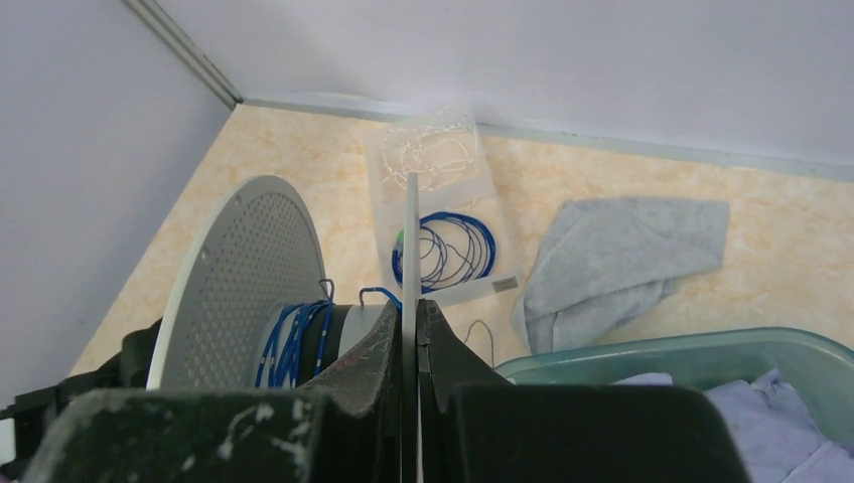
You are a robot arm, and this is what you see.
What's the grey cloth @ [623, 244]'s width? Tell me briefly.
Edge to edge, the grey cloth @ [623, 244] spans 0.151 m.
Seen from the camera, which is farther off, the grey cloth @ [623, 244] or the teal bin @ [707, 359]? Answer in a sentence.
From the camera's viewpoint, the farther of the grey cloth @ [623, 244] and the teal bin @ [707, 359] is the grey cloth.
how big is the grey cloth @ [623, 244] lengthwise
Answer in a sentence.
The actual length of the grey cloth @ [623, 244] is close to 0.271 m.
